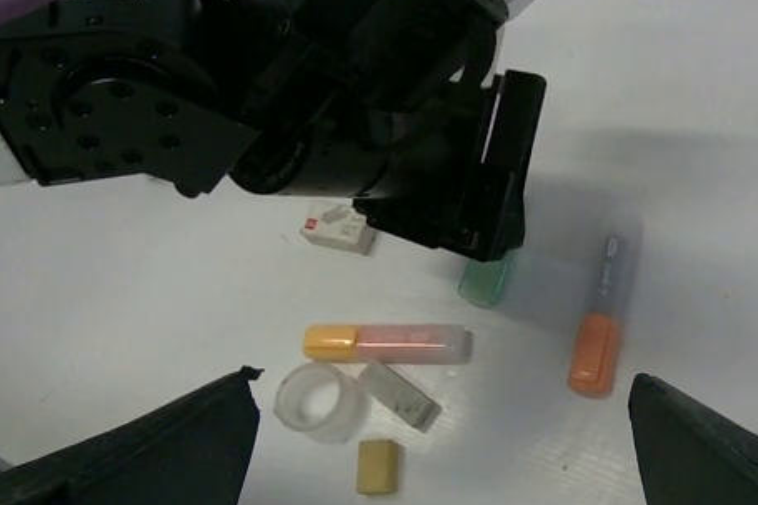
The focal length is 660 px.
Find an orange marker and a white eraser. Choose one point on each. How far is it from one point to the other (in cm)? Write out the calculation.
Orange marker: pixel (597, 345), depth: about 37.6 cm
White eraser: pixel (335, 227), depth: about 47.8 cm
Gap in the image plane: about 18.8 cm
Depth gap = 47.8 - 37.6 = 10.2 cm
Total distance = sqrt(gap in the image plane^2 + depth gap^2) = sqrt(18.8^2 + 10.2^2) = 21.4 cm
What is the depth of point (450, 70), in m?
0.234
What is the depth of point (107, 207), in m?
0.604
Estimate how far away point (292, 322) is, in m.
0.479
